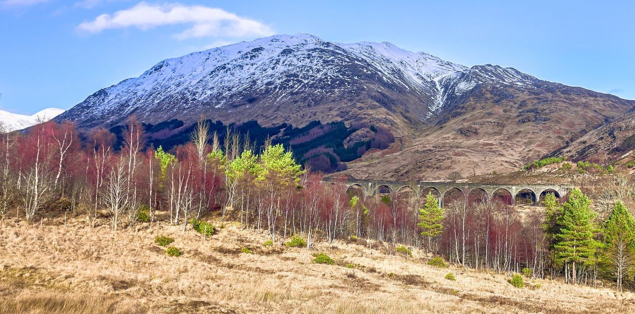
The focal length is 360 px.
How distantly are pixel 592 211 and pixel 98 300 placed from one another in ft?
273

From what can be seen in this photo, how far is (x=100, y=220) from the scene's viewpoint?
1542 inches

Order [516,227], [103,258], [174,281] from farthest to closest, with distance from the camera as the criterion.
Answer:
[516,227], [103,258], [174,281]

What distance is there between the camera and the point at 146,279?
2155cm

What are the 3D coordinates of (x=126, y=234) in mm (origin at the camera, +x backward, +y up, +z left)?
(-35688, -7581, 18756)

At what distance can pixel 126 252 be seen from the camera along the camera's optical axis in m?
29.1

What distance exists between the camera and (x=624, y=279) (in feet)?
155

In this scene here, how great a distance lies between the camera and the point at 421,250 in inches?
2625

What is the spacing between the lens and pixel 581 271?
1912 inches

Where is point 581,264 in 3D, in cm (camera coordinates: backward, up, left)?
(-4772, -1415, -3464)

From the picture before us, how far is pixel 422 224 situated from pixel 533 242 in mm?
16819

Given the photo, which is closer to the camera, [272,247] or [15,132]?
[272,247]

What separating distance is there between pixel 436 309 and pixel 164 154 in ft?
210

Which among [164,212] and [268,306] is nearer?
[268,306]

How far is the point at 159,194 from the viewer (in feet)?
180

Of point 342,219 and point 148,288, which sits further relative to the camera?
point 342,219

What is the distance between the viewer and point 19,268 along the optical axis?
2022 cm

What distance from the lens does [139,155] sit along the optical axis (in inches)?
2288

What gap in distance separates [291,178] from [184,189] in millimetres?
15474

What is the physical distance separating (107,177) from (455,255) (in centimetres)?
5544

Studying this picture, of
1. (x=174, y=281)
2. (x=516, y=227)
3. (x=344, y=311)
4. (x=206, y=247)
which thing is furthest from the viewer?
(x=516, y=227)

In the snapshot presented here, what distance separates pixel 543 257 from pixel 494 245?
699 centimetres

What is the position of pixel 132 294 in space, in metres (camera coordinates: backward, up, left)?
(-17.70, -6.72, 9.01)
